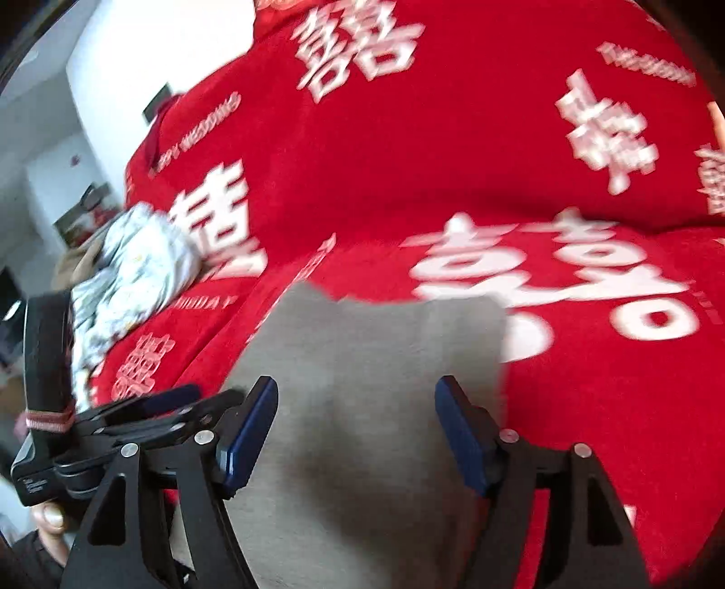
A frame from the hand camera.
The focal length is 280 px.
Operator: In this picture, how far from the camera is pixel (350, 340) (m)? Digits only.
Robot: 0.197
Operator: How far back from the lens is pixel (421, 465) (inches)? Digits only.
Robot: 4.7
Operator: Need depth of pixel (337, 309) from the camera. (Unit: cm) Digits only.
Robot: 23.1
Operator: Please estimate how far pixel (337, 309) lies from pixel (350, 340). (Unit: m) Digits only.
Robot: 0.042
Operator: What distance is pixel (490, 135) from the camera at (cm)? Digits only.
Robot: 31.5
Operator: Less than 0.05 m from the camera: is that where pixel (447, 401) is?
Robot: no
